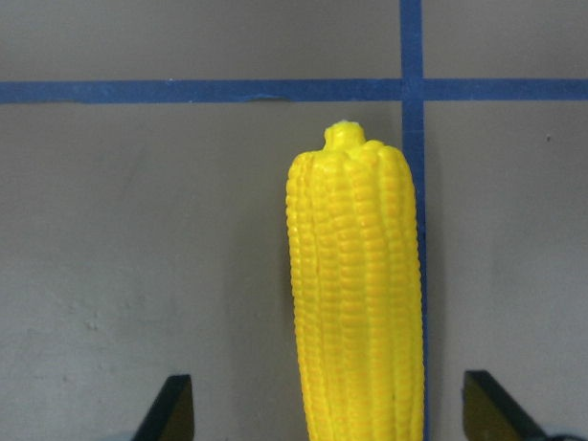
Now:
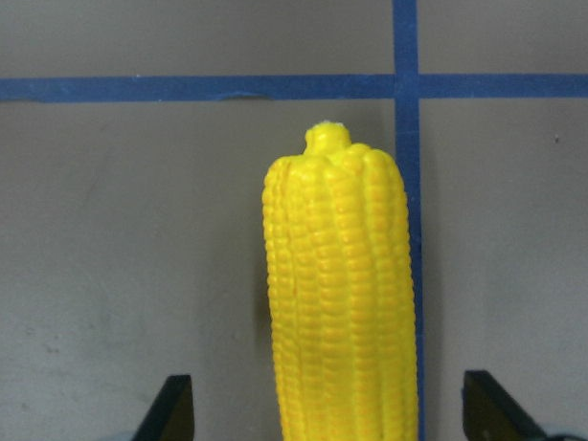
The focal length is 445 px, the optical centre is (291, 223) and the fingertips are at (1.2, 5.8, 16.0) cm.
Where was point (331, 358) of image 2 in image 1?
[349, 328]
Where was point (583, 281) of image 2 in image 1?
[573, 267]
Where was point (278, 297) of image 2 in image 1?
[301, 277]
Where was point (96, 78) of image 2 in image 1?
[133, 82]
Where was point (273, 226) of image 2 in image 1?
[297, 213]
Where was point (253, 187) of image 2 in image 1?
[274, 181]
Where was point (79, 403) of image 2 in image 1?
[115, 375]
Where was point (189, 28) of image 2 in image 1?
[217, 36]
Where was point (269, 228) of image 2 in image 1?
[293, 215]
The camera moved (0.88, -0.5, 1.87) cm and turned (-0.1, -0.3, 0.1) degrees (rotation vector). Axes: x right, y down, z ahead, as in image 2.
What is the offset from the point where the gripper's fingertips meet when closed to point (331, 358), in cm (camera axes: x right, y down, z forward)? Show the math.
In image 1: (349, 328)
Lens distortion: small
Without the rotation = (349, 328) rotated by (0.1, 0.3, -0.1) degrees = (352, 327)
Shift in y = 327 − 358 = -31 px
Pixels from centre = 327 − 223 = 104 px
Depth = (focal length × move down − pixels from centre × move ahead) ÷ shift = (445 × (-0.5) − 104 × 1.87) ÷ (-31) = (-222.5 − 194.48) ÷ (-31) = -416.98 ÷ (-31) = 13.5 cm
Right of the camera = (x − centre x) × depth ÷ focal length = (331 − 291) × 13.5 ÷ 445 = 1.2 cm
Down from the camera = (y − centre y) × depth ÷ focal length = (358 − 223) × 13.5 ÷ 445 = 4.1 cm
From the fingertips = (right, down, depth) − fingertips = (1.2, 4.1, 13.5) − (1.2, 5.8, 16.0) = (0.0, -1.7, -2.5) cm
Is that point where the fingertips would close? no
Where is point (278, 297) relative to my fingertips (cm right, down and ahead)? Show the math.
In image 1: (301, 277)
Lens distortion: small
Without the rotation = (301, 277) rotated by (0.1, 0.3, -0.1) degrees = (303, 276)
Shift in x = 303 − 278 = 25 px
Pixels from centre = 303 − 291 = 12 px
Depth = (focal length × move right − pixels from centre × move ahead) ÷ shift = (445 × 0.88 − 12 × 1.87) ÷ 25 = (391.6 − 22.44) ÷ 25 = 369.16 ÷ 25 = 14.8 cm
Right of the camera = (x − centre x) × depth ÷ focal length = (278 − 291) × 14.8 ÷ 445 = -0.4 cm
Down from the camera = (y − centre y) × depth ÷ focal length = (297 − 223) × 14.8 ÷ 445 = 2.5 cm
From the fingertips = (right, down, depth) − fingertips = (-0.4, 2.5, 14.8) − (1.2, 5.8, 16.0) = (-1.6, -3.3, -1.2) cm
Is that point where the fingertips would close? no
